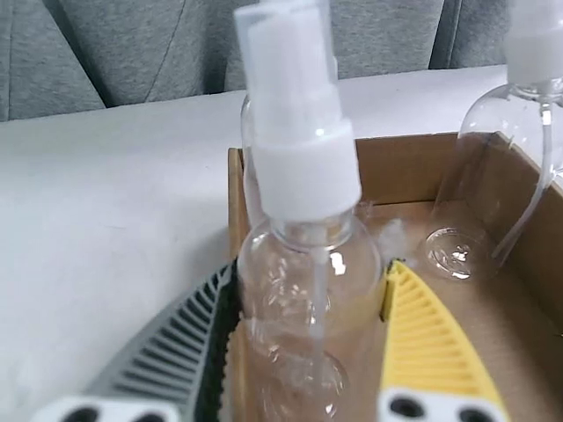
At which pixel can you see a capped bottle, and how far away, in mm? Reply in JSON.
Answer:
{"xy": [304, 220], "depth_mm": 100}

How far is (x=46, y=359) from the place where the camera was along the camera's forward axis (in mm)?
220

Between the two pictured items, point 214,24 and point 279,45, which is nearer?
point 279,45

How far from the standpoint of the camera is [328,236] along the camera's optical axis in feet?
0.348

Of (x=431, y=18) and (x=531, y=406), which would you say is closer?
(x=531, y=406)

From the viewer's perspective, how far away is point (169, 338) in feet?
0.322

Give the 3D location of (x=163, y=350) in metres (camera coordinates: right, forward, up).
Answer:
(-0.028, 0.093, -0.032)

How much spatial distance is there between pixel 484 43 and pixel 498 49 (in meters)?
0.022

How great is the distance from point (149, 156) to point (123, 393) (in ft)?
1.082

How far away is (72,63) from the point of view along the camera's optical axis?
1.293 ft

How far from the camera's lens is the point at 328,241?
10.7cm

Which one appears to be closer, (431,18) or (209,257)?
(209,257)

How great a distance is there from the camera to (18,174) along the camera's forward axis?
365 millimetres

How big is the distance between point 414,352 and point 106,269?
0.234 metres

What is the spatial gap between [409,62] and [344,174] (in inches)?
16.51

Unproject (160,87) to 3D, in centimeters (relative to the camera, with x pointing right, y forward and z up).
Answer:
(-13.3, 43.5, 13.7)

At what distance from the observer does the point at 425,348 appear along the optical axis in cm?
9.2

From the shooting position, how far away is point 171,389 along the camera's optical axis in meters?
0.081
